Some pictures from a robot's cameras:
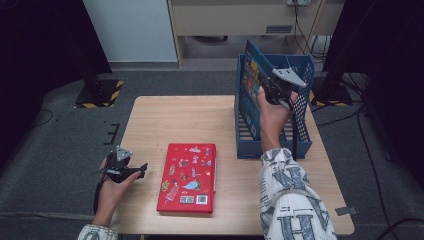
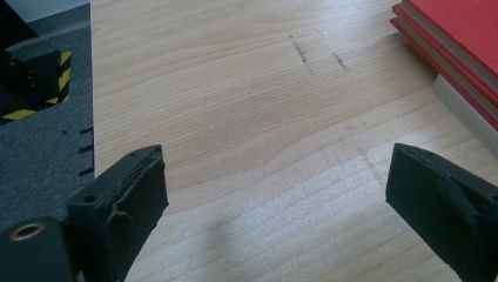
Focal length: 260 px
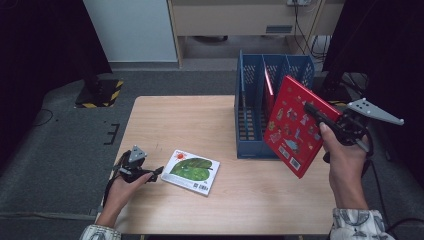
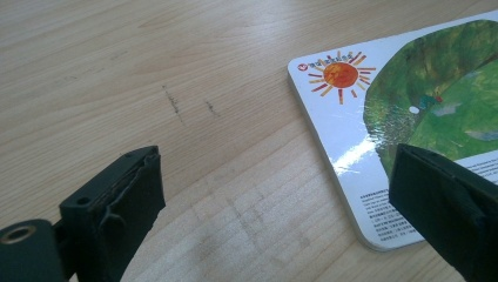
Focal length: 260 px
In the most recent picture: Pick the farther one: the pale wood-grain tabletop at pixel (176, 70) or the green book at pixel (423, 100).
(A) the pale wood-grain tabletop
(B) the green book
A
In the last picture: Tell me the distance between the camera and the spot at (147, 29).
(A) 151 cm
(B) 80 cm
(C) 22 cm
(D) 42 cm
C
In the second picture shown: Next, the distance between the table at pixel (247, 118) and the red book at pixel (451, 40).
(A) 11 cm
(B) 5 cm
A
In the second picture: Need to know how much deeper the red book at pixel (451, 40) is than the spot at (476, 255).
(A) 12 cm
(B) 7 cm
B
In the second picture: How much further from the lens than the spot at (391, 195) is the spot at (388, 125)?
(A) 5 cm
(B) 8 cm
A
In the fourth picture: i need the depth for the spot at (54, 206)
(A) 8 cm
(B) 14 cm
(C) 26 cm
B
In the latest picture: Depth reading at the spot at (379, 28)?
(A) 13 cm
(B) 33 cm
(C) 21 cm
C
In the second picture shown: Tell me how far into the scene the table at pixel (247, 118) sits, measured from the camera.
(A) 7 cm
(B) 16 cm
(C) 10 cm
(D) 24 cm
B
